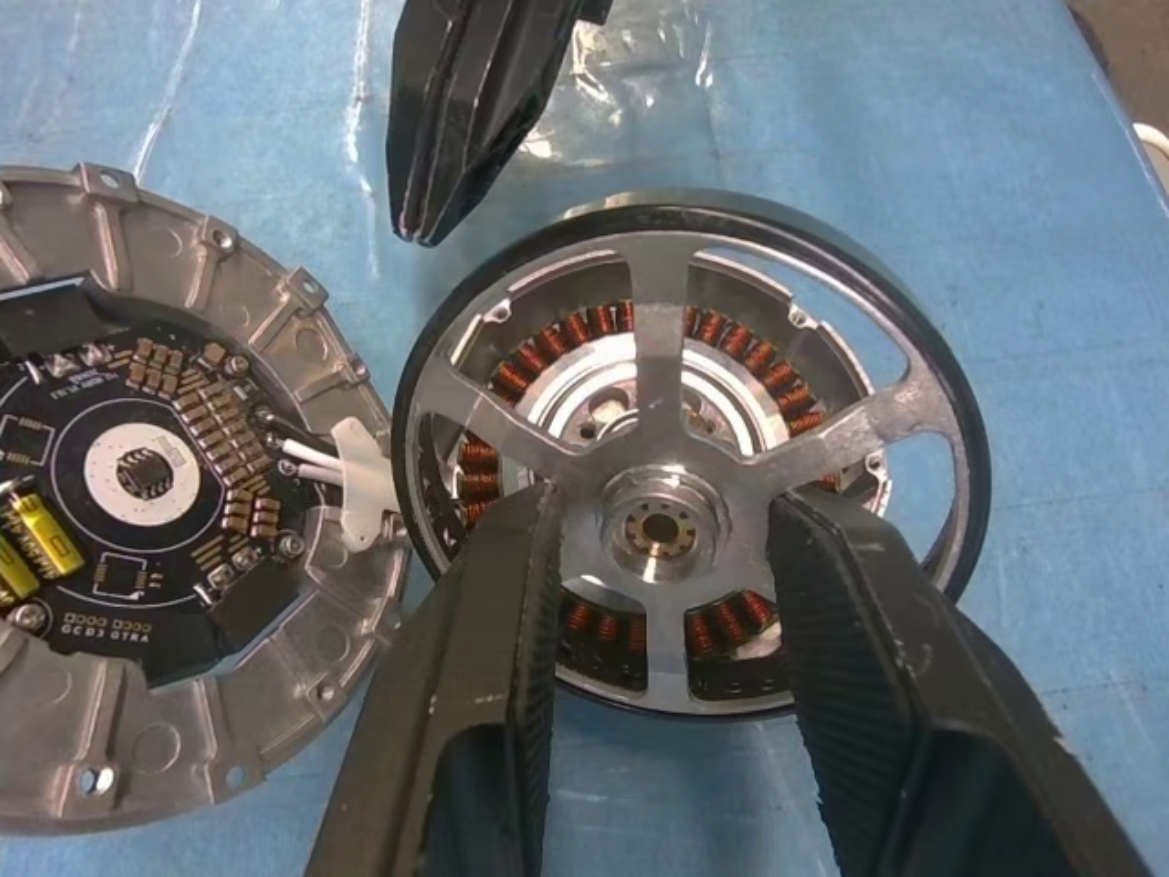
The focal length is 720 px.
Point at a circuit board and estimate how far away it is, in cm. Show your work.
Location: (132, 439)
Edge pixels: (160, 322), (160, 682)
Apparent span = 682 - 322 = 360 px
Real span ≈ 5.2 cm
Depth = focal length × real span / apparent span = 720 × 5.2 / 360 = 10.4 cm
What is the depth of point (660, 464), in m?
0.095
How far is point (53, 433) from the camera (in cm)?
9.3
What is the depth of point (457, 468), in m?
0.117
